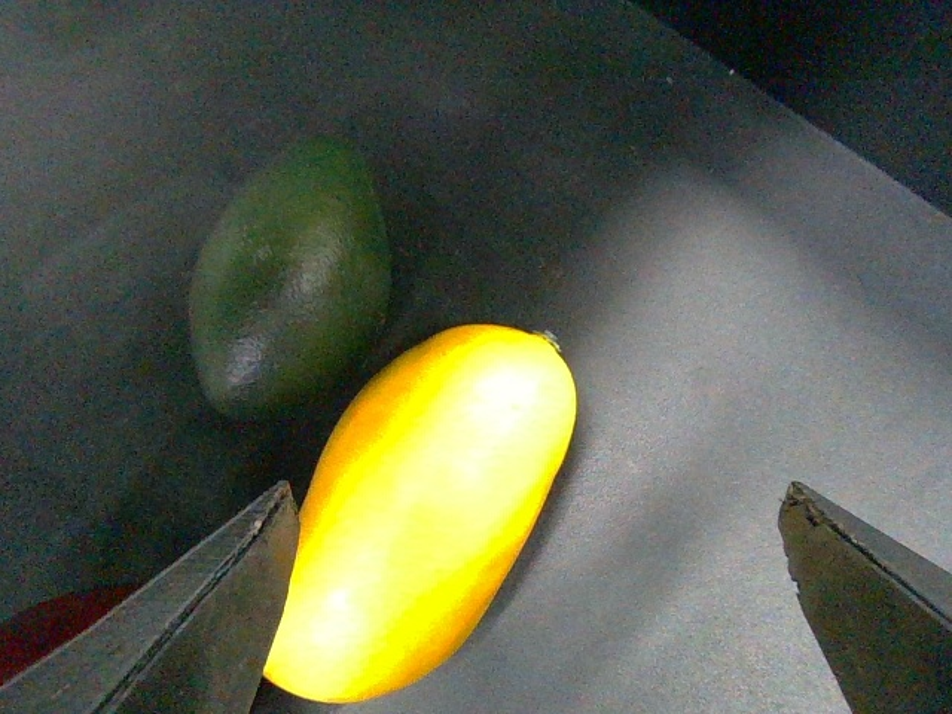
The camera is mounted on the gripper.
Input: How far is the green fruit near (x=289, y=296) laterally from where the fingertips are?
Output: 2.4 inches to the left.
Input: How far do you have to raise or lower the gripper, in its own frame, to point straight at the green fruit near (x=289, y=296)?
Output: 0.1 inches up.
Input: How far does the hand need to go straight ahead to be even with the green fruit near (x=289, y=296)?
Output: 3.1 inches.
